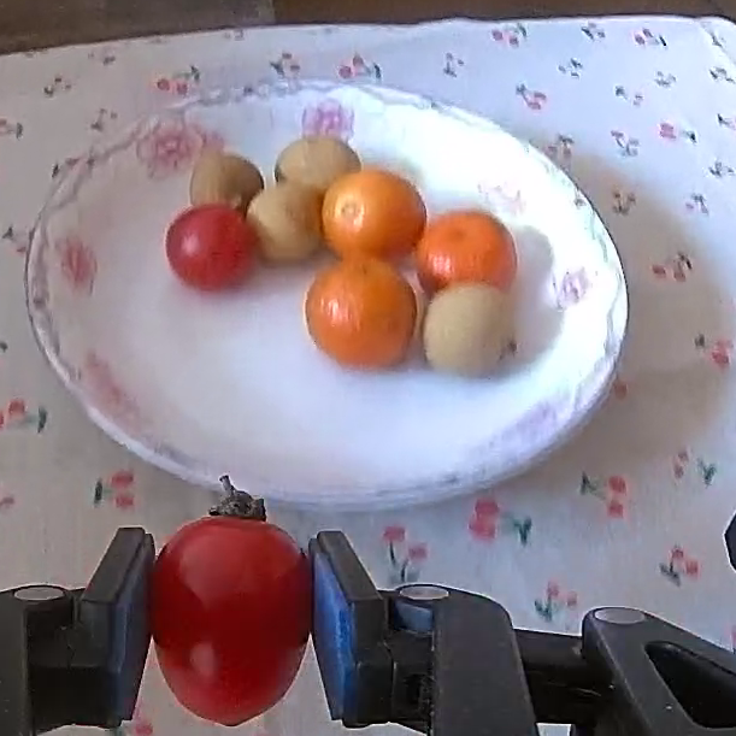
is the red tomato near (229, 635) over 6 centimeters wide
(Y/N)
N
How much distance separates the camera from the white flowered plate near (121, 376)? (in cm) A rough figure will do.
about 26 centimeters
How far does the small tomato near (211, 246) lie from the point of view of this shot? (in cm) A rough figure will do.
about 28 centimeters
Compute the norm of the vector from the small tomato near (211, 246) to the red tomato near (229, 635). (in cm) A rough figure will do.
about 17 centimeters
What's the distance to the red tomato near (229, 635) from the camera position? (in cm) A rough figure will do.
about 14 centimeters
